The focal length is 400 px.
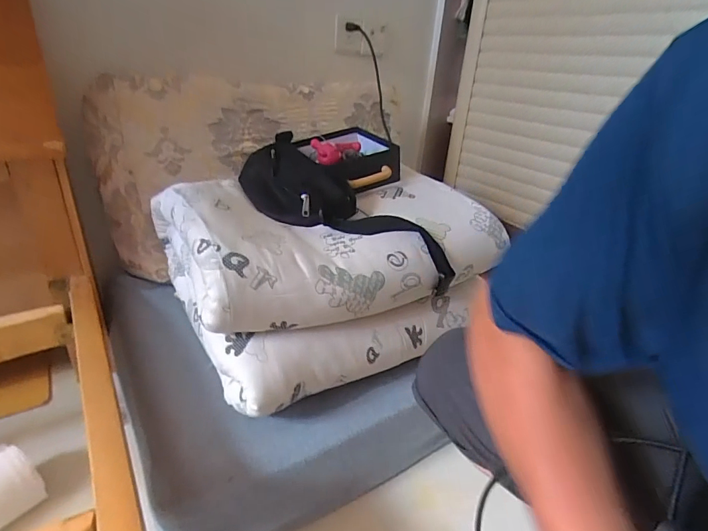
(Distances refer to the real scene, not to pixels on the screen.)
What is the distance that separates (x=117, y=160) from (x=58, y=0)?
48.2cm

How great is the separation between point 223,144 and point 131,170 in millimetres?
189

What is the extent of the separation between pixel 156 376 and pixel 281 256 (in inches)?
14.06

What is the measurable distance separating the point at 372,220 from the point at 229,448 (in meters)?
0.411

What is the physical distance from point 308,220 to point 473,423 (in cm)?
40.8

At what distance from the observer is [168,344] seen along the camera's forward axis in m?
0.754

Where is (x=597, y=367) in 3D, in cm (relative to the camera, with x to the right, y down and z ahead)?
(18.7, 7.9, 31.9)

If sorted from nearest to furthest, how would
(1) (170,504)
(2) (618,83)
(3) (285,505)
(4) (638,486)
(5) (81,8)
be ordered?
(2) (618,83)
(4) (638,486)
(1) (170,504)
(3) (285,505)
(5) (81,8)

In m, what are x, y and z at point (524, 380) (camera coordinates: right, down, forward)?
(0.142, 0.096, 0.343)

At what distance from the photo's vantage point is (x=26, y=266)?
2.407 feet

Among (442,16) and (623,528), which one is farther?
(442,16)

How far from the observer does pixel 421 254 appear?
2.190 ft

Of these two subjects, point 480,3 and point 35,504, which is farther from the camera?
point 480,3

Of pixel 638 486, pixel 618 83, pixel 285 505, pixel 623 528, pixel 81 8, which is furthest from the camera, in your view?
pixel 81 8

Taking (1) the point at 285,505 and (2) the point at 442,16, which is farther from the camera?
(2) the point at 442,16

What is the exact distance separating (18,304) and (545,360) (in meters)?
0.937

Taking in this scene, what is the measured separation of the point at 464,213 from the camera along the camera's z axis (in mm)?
744

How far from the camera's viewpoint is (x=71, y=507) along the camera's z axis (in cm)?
64.8

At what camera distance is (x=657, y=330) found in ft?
0.842

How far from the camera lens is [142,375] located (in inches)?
28.67

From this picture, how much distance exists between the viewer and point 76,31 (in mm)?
985

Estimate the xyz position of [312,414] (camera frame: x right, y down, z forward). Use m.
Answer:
(-0.068, 0.240, 0.647)

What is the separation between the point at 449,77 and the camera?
1.239 metres
